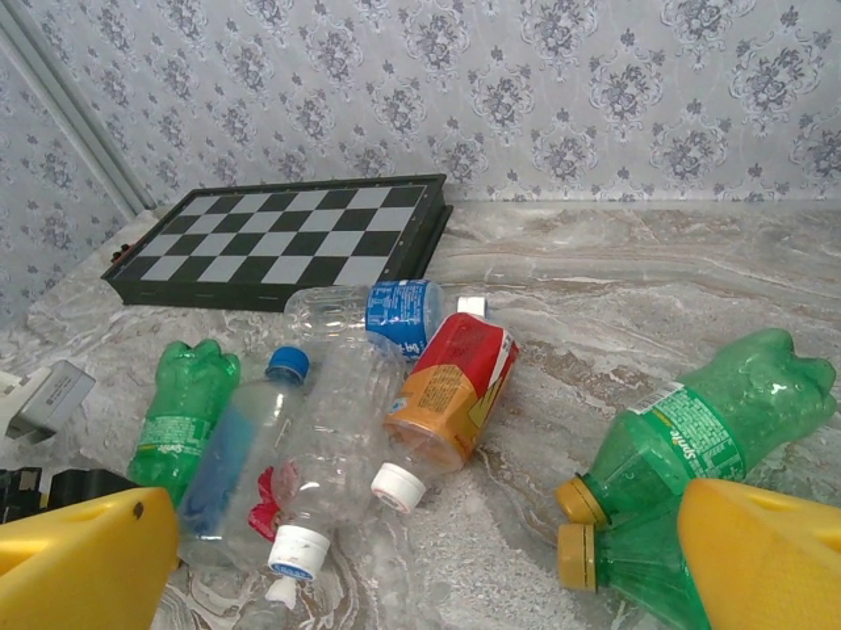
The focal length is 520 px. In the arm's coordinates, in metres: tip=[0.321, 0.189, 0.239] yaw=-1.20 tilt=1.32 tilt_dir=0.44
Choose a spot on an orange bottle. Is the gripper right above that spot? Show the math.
Orange bottle: at (454, 386)
Where the gripper would land: below the image
Offset right in the image ~ -0.020 m
Offset up in the image ~ 0.168 m
Image right, in the arm's axes = (cos(yaw), sin(yaw)) = (cos(-1.20), sin(-1.20)) = (0.362, -0.932)
Image up, in the arm's axes = (-sin(yaw), cos(yaw)) = (0.932, 0.362)
Move = offset right * image right + offset up * image up = -0.020 * (0.362, -0.932) + 0.168 * (0.932, 0.362) = (0.149, 0.079) m
New position = tip + move = (0.321, 0.189) + (0.149, 0.079) = (0.470, 0.268) m
Length of the move = sqrt(0.149**2 + 0.079**2) = 0.169 m
Lined up (within 0.02 m)? 0.169 >= 0.02, so no
